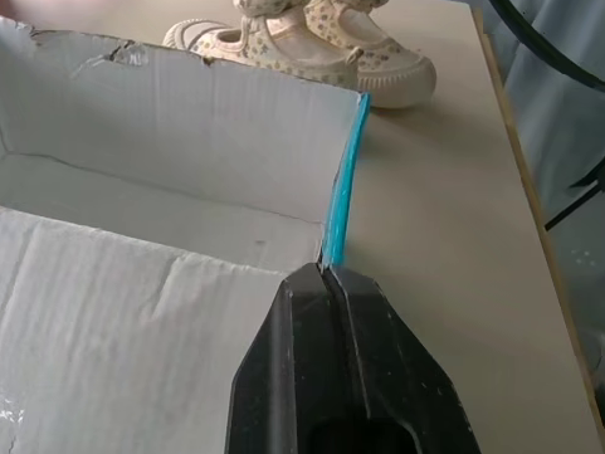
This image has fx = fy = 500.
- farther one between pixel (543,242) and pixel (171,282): Pixel (543,242).
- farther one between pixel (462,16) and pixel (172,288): Pixel (462,16).
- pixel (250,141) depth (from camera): 26.0 centimeters.
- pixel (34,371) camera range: 12.0 centimeters.
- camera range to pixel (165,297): 12.4 centimeters.
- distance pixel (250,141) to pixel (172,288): 14.8 centimeters.
